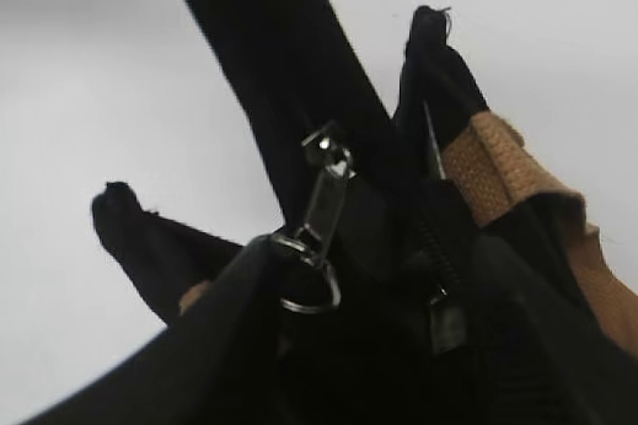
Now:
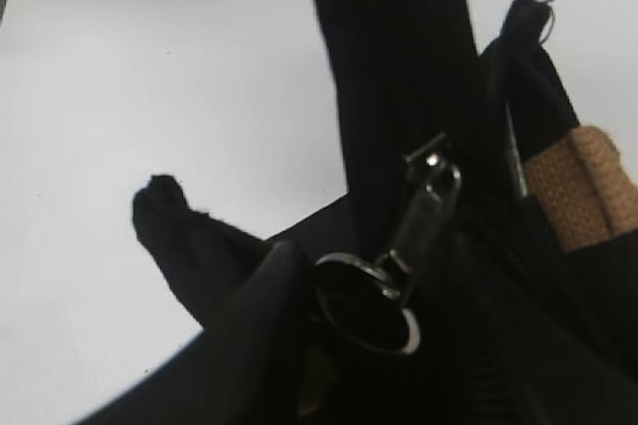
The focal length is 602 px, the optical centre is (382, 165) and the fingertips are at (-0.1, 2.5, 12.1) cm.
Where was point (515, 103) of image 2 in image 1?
[430, 101]
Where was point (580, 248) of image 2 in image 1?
[490, 222]
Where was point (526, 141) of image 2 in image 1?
[441, 134]
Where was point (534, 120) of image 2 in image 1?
[444, 114]
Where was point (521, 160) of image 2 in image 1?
[439, 151]
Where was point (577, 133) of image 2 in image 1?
[475, 119]
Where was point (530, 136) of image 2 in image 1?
[444, 129]
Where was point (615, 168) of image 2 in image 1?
[509, 147]
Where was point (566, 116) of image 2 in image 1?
[469, 107]
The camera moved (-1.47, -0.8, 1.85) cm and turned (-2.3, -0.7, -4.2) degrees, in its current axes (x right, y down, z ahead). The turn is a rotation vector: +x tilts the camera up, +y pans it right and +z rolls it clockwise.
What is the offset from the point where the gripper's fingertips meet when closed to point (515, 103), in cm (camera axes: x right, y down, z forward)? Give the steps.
Match in image 1: (430, 101)
Lens distortion: small
Corrected for the turn = (430, 101) rotated by (2.3, 0.7, 4.2) degrees = (443, 80)
Shift in x = 443 - 515 = -72 px
Pixels from centre = 443 - 382 = 61 px
Depth = (focal length × move right - pixels from centre × move ahead) / shift = (602 × (-1.47) - 61 × 1.85) / (-72) = (-884.94 - 112.85) / (-72) = -997.79 / (-72) = 13.9 cm
Right of the camera = (x - centre x) × depth / focal length = (515 - 382) × 13.9 / 602 = 3.1 cm
Down from the camera = (y - centre y) × depth / focal length = (103 - 165) × 13.9 / 602 = -1.4 cm
From the fingertips = (right, down, depth) - fingertips = (3.1, -1.4, 13.9) - (-0.1, 2.5, 12.1) = (3.2, -3.9, 1.8) cm
Is that point where the fingertips would close? no
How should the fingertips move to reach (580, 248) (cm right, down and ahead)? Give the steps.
Match in image 1: (490, 222)
Lens distortion: small
Corrected for the turn = (490, 222) rotated by (2.3, 0.7, 4.2) degrees = (494, 206)
Shift in x = 494 - 580 = -86 px
Pixels from centre = 494 - 382 = 112 px
Depth = (focal length × move right - pixels from centre × move ahead) / shift = (602 × (-1.47) - 112 × 1.85) / (-86) = (-884.94 - 207.2) / (-86) = -1092.14 / (-86) = 12.7 cm
Right of the camera = (x - centre x) × depth / focal length = (580 - 382) × 12.7 / 602 = 4.2 cm
Down from the camera = (y - centre y) × depth / focal length = (248 - 165) × 12.7 / 602 = 1.8 cm
From the fingertips = (right, down, depth) - fingertips = (4.2, 1.8, 12.7) - (-0.1, 2.5, 12.1) = (4.3, -0.7, 0.6) cm
Is that point where the fingertips would close? maybe
